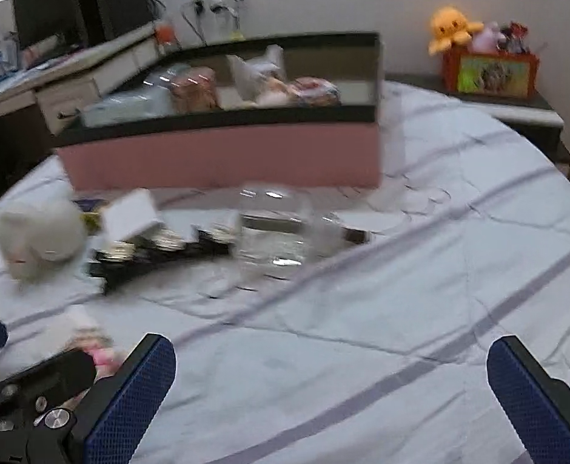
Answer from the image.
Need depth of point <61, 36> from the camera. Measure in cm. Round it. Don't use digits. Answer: one hundred thirty-four centimetres
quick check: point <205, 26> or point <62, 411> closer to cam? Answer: point <62, 411>
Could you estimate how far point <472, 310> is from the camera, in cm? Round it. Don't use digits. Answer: fifteen centimetres
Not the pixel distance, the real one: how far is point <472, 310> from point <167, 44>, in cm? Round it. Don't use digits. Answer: one hundred forty-six centimetres
